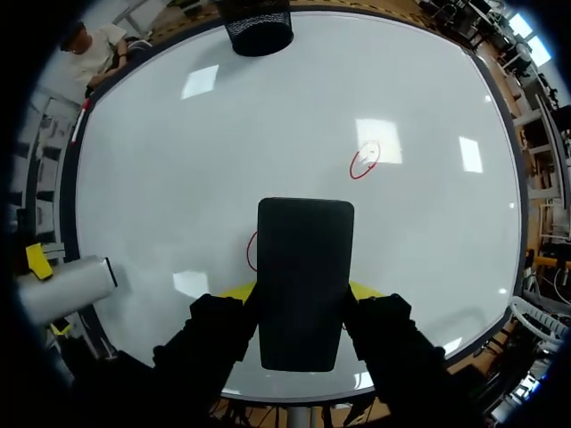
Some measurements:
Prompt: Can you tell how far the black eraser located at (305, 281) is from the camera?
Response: 9.5 centimetres

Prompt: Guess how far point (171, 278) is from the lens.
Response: 17.1 centimetres

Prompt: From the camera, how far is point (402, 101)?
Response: 16.3 centimetres

